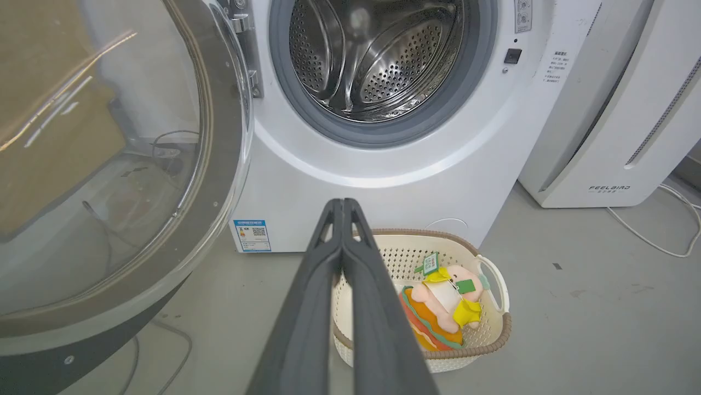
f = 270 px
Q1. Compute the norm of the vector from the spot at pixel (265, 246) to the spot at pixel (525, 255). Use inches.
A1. 26.9in.

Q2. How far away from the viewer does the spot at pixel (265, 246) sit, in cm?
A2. 64.1cm.

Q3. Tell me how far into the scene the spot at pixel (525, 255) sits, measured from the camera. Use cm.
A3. 70.9cm.

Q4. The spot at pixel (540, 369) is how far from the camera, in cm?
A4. 49.0cm.

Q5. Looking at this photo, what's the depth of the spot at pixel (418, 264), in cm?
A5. 58.0cm.

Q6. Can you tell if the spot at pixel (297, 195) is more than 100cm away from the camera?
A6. No.

